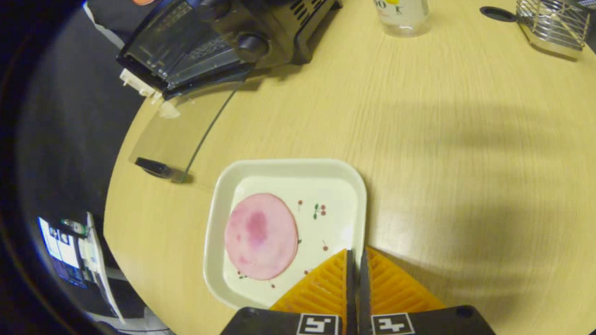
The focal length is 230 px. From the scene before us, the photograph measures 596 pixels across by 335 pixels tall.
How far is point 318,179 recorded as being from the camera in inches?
6.91

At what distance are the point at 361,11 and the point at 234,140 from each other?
0.925 feet

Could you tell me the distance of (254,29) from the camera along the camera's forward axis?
189 millimetres

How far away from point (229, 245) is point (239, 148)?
117mm

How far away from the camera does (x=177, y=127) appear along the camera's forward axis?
370mm

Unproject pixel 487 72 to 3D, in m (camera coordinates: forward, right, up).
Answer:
(0.131, 0.163, 0.100)

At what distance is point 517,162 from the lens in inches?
3.94

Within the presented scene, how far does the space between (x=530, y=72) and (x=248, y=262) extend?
0.330 meters

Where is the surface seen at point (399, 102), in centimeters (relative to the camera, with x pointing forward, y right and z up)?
(16.7, 8.2, 6.3)

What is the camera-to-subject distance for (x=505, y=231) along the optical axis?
0.091 m

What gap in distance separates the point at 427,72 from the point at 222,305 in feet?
1.077

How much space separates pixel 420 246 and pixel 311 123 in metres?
0.149

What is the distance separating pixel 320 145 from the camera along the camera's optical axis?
0.624 feet

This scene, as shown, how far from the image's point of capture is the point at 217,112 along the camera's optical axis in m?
0.309

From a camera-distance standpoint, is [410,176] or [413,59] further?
[413,59]

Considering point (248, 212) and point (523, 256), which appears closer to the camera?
point (523, 256)

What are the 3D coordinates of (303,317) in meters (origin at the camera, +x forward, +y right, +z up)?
(0.068, -0.002, -0.064)

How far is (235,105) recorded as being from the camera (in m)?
0.290

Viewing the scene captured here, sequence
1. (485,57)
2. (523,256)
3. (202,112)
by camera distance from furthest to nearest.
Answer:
(202,112) > (485,57) > (523,256)

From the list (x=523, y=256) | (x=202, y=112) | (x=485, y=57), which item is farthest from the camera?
(x=202, y=112)

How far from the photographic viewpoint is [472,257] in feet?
0.323

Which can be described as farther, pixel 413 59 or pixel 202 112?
pixel 202 112

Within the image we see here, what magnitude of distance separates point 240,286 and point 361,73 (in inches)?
10.09
